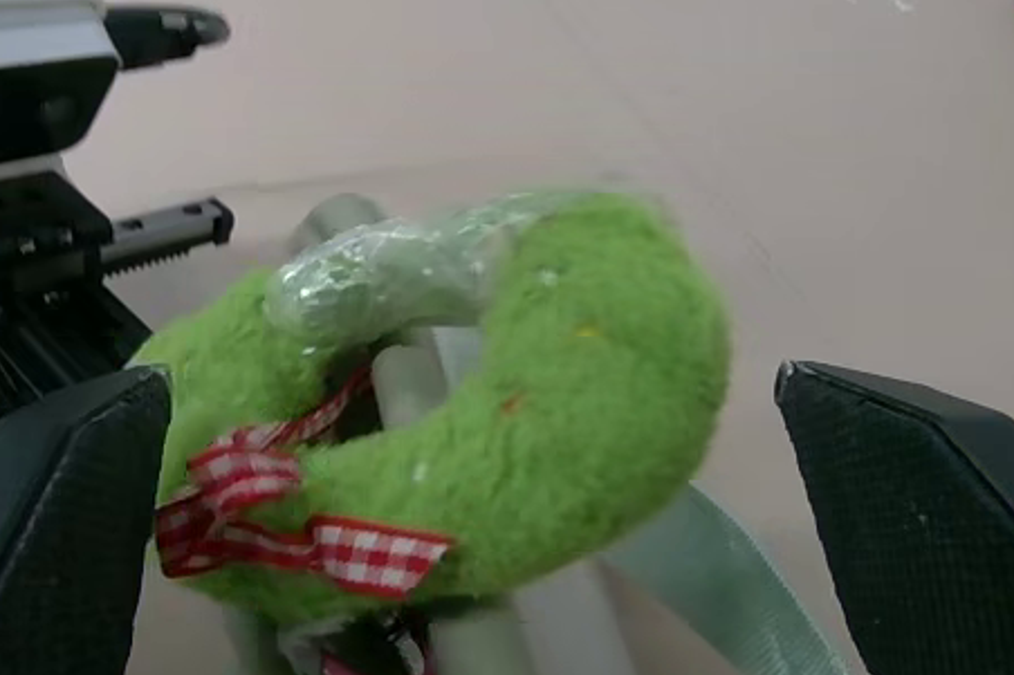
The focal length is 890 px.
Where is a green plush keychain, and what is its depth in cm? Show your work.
Location: (577, 424)
Opposite edges: (400, 224), (474, 595)
Span in the image = √((474 − 400)² + (595 − 224)²) = 378 px
Physical span ≈ 4.3 cm
Distance from the camera = focal length × physical span / span in the image = 890 × 4.3 / 378 = 10.1 cm
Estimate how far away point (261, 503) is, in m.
0.104
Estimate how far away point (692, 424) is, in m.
0.097
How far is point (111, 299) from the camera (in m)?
0.220
